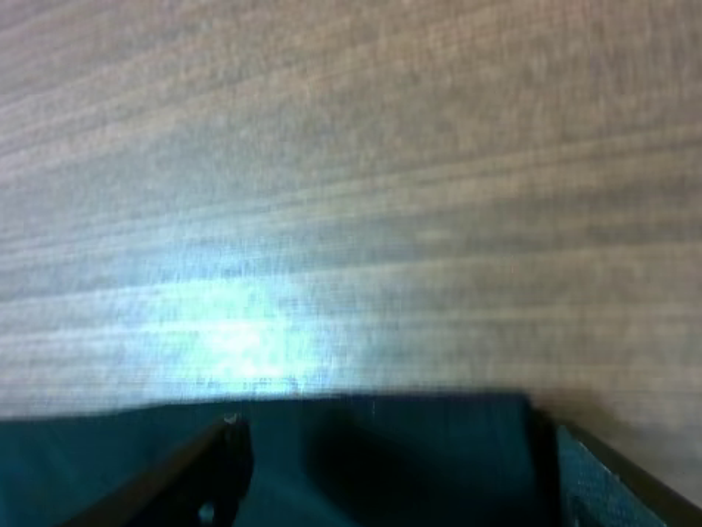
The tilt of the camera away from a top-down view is 30 degrees.
